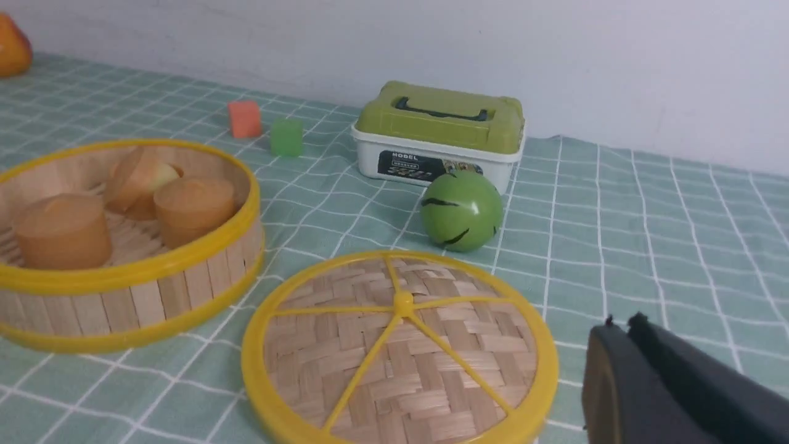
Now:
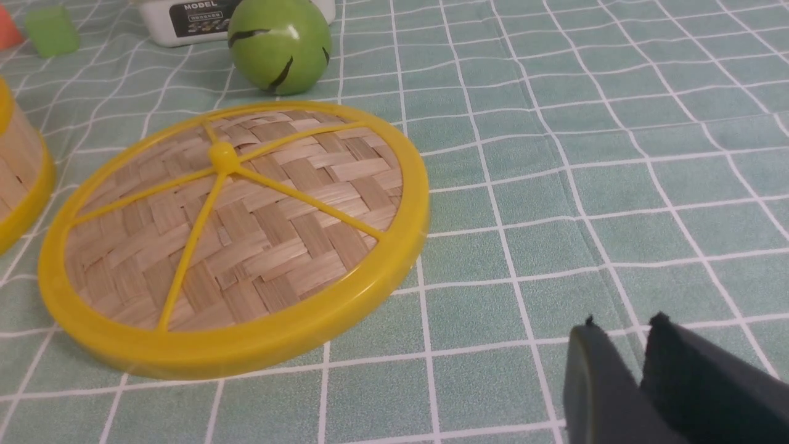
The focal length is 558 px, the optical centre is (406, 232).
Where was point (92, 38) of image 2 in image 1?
[310, 151]
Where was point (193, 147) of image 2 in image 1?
[377, 280]
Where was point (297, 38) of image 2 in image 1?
[476, 214]
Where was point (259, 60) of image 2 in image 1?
[442, 223]
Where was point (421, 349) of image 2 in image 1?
out of view
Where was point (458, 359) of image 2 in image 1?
out of view
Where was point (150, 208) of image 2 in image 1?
[337, 323]
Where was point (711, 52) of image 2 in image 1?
out of view
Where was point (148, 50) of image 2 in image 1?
[353, 176]
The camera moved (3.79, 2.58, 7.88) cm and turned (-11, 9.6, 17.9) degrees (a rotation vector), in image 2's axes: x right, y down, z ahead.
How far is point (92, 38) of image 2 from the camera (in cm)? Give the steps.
In image 1: (310, 151)
Lens distortion: small
Without the rotation = (310, 151) rotated by (11, -9.6, -17.9) degrees = (164, 85)
Shift in x = 164 - 92 = 72 px
Pixels from centre = 164 - 406 = -242 px
Depth = (focal length * move right - pixels from centre * move ahead) / shift = (558 * 3.79 - (-242) * 7.88) / 72 = (2114.82 - (-1906.96)) / 72 = 4021.78 / 72 = 55.9 cm
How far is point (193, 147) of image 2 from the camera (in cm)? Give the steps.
In image 1: (377, 280)
Lens distortion: small
Without the rotation = (377, 280) rotated by (11, -9.6, -17.9) degrees = (283, 195)
Shift in x = 283 - 193 = 90 px
Pixels from centre = 283 - 406 = -123 px
Depth = (focal length * move right - pixels from centre * move ahead) / shift = (558 * 3.79 - (-123) * 7.88) / 90 = (2114.82 - (-969.24)) / 90 = 3084.06 / 90 = 34.3 cm
